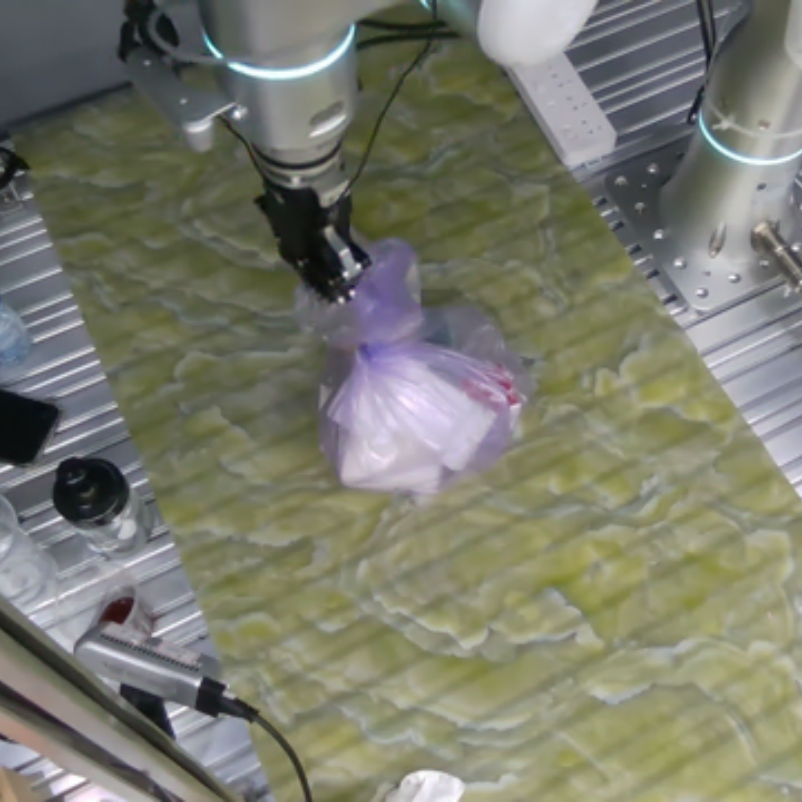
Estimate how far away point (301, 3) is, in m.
0.630
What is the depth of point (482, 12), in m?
0.621
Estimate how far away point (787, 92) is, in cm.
99.0
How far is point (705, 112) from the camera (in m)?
1.084
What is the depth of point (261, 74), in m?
0.684
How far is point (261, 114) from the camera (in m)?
0.706
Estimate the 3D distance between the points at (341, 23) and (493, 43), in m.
0.109
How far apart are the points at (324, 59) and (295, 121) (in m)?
0.053
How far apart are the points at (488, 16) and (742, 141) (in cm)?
51.1
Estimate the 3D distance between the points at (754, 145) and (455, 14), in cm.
51.0
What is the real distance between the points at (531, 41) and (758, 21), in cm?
40.6
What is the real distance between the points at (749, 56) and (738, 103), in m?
0.055
